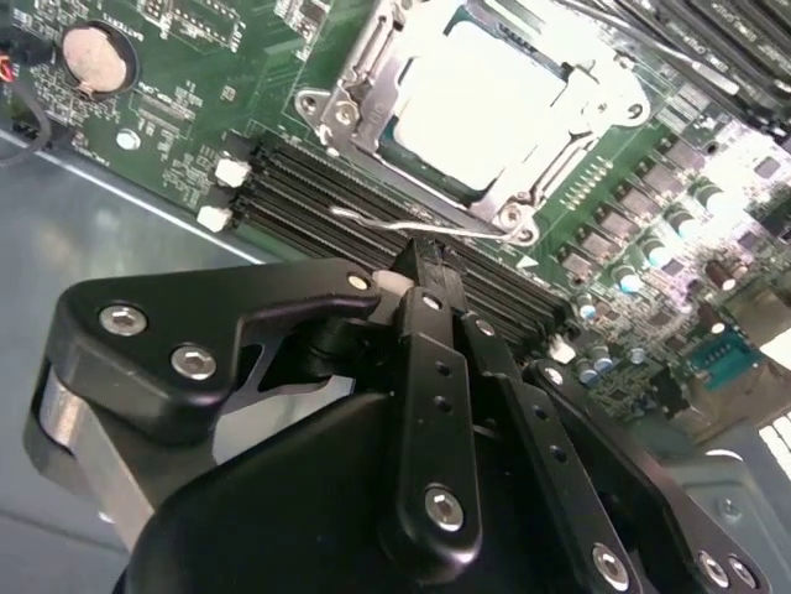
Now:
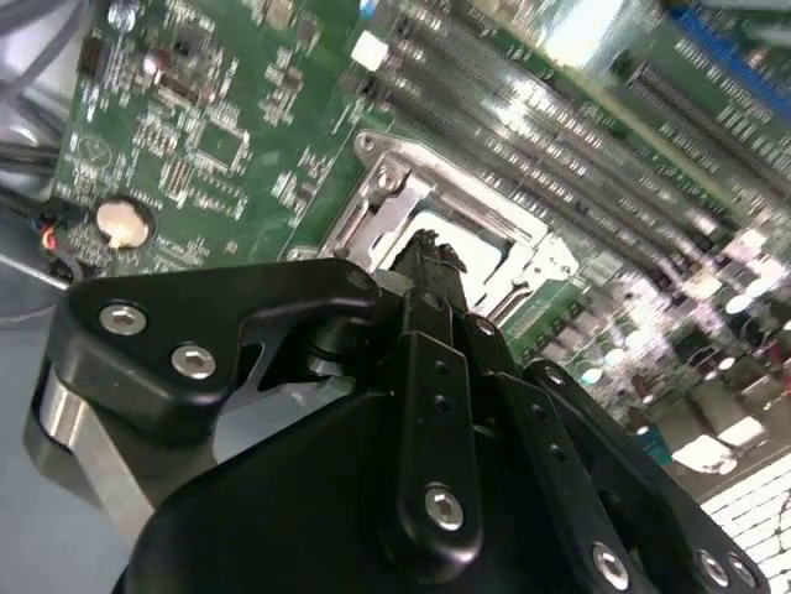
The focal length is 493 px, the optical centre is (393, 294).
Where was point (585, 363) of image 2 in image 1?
[652, 242]
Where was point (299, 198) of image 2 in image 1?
[309, 18]
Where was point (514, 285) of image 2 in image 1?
[572, 135]
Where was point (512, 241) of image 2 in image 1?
[571, 67]
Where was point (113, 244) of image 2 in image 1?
[85, 86]
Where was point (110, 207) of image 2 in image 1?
[79, 35]
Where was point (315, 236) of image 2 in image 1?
[329, 73]
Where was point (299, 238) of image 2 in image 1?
[310, 77]
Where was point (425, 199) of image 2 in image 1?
[464, 7]
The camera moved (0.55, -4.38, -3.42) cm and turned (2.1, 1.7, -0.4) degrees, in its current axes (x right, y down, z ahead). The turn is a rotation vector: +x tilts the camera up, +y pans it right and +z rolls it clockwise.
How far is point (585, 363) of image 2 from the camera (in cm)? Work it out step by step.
Same point in image 1: (652, 242)
Lens distortion: small
Corrected for the turn = (652, 242) rotated by (-2.1, -1.7, 0.4) degrees = (633, 263)
Shift in y = 263 - 363 = -100 px
Pixels from centre = 263 - 294 = -31 px
Depth = (focal length * move down - pixels from centre * move ahead) / shift = (493 * (-4.38) - (-31) * (-3.42)) / (-100) = (-2159.34 - 106.02) / (-100) = -2265.36 / (-100) = 22.7 cm
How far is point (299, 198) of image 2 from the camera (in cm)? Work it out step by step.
Same point in image 1: (309, 18)
Lens distortion: small
Corrected for the turn = (309, 18) rotated by (-2.1, -1.7, 0.4) degrees = (298, 39)
Shift in y = 39 - 198 = -159 px
Pixels from centre = 39 - 294 = -255 px
Depth = (focal length * move down - pixels from centre * move ahead) / shift = (493 * (-4.38) - (-255) * (-3.42)) / (-159) = (-2159.34 - 872.1) / (-159) = -3031.44 / (-159) = 19.1 cm
